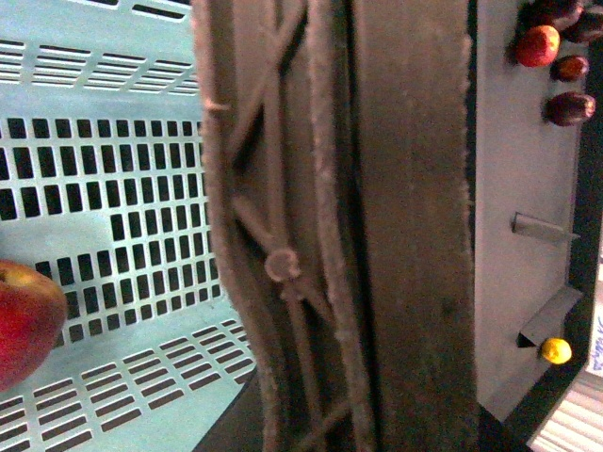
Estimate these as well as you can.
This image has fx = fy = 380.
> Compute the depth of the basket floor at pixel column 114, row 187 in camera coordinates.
~0.288 m
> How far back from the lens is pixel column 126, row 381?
~0.260 m
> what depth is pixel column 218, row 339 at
~0.311 m
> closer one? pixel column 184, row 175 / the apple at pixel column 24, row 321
The apple at pixel column 24, row 321
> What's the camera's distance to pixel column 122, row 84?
~0.246 m
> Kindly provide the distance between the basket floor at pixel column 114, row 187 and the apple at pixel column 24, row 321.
~0.109 m
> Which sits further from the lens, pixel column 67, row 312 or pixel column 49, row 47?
Pixel column 67, row 312
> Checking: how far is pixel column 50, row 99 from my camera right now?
~0.246 m
